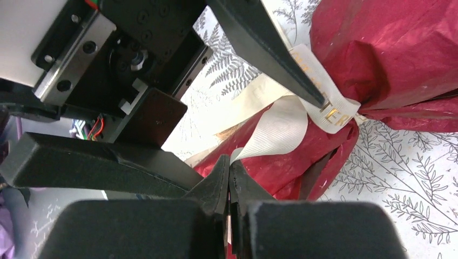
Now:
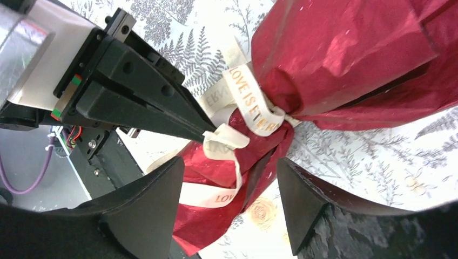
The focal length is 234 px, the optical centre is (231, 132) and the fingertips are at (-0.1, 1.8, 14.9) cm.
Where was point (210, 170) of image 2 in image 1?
[251, 174]
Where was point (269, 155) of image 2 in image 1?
[326, 159]
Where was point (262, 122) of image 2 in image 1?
[333, 114]
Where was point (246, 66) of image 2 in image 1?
[305, 47]
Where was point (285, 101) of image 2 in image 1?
[355, 90]
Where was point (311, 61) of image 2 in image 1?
[416, 27]
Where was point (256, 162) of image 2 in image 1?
[310, 167]
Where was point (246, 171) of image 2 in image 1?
[296, 177]
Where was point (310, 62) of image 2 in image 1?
[414, 29]
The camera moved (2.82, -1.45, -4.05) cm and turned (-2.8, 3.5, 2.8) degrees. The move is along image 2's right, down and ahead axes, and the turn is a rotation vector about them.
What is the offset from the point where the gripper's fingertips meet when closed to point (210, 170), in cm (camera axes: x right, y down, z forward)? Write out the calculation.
Match in image 1: (251, 174)
Lens distortion: small
With the camera's turn undone = (251, 174) rotated by (2.8, -3.5, -2.8) degrees = (238, 161)
Parallax in x = 238 - 210 = 28 px
Pixels from centre = 238 - 231 = 7 px
Depth = (focal length * move right - pixels from centre * move ahead) / parallax = (234 * 2.82 - 7 * (-4.05)) / 28 = (659.88 - (-28.35)) / 28 = 688.23 / 28 = 24.6 cm
Right of the camera = (x - centre x) * depth / focal length = (210 - 231) * 24.6 / 234 = -2.2 cm
Down from the camera = (y - centre y) * depth / focal length = (170 - 132) * 24.6 / 234 = 4.0 cm
From the fingertips = (right, down, depth) - fingertips = (-2.2, 4.0, 24.6) - (-0.1, 1.8, 14.9) = (-2.1, 2.2, 9.7) cm
Between the fingers? no
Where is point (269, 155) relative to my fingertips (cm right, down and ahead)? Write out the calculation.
Match in image 1: (326, 159)
Lens distortion: small
With the camera's turn undone = (326, 159) rotated by (2.8, -3.5, -2.8) degrees = (310, 143)
Parallax in x = 310 - 269 = 41 px
Pixels from centre = 310 - 231 = 79 px
Depth = (focal length * move right - pixels from centre * move ahead) / parallax = (234 * 2.82 - 79 * (-4.05)) / 41 = (659.88 - (-319.95)) / 41 = 979.83 / 41 = 23.9 cm
Right of the camera = (x - centre x) * depth / focal length = (269 - 231) * 23.9 / 234 = 3.9 cm
Down from the camera = (y - centre y) * depth / focal length = (155 - 132) * 23.9 / 234 = 2.3 cm
From the fingertips = (right, down, depth) - fingertips = (3.9, 2.3, 23.9) - (-0.1, 1.8, 14.9) = (4.0, 0.5, 9.0) cm
Between the fingers? no
